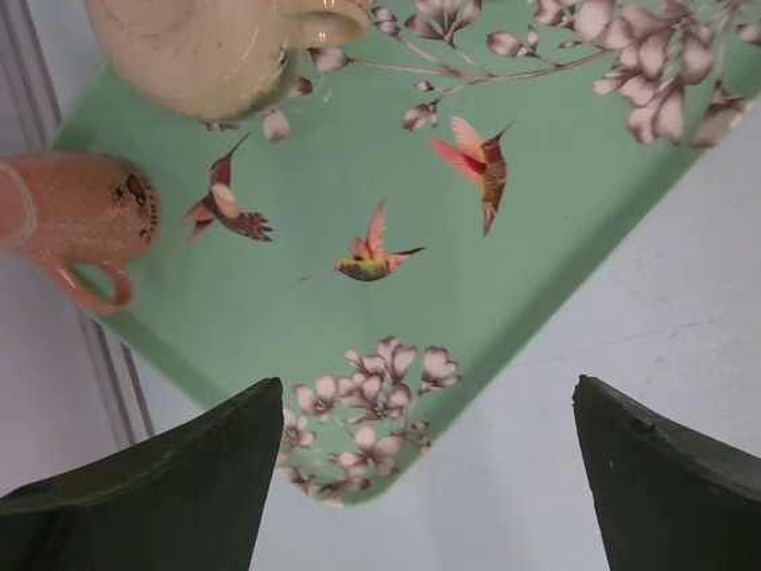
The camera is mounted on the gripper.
> To move the salmon mug closer to the middle of the picture, which way would it have to go, right or left?
right
> Judging by the camera image, is 'the gripper is not to the left of the salmon mug' true or false?
true
> If the cream pot at pixel (217, 46) were pushed to the left in the image, would it end up nearer the photo's centre?
no
